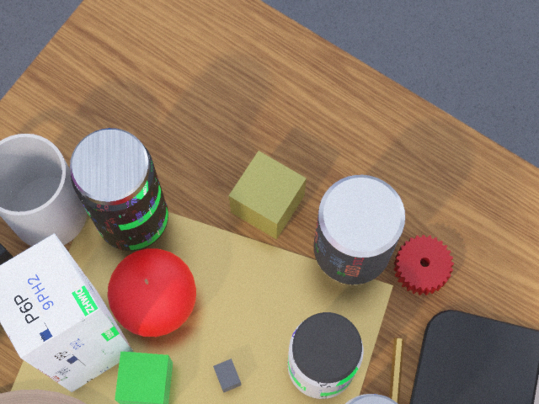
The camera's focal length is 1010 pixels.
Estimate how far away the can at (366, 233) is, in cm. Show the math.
Real span ≈ 7.1 cm
Opposite edges: (318, 212), (395, 246)
Span in the image = √((395 - 318)² + (246 - 212)²) = 84 px
Depth = focal length × real span / span in the image = 1010 × 7.1 / 84 = 85.4 cm
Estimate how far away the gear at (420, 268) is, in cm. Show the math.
Real span ≈ 5.4 cm
Opposite edges: (406, 289), (438, 242)
Span in the image = √((438 - 406)² + (289 - 242)²) = 57 px
Depth = focal length × real span / span in the image = 1010 × 5.4 / 57 = 95.7 cm
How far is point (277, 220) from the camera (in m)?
0.92
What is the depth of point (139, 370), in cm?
88.2
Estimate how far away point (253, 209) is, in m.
0.92
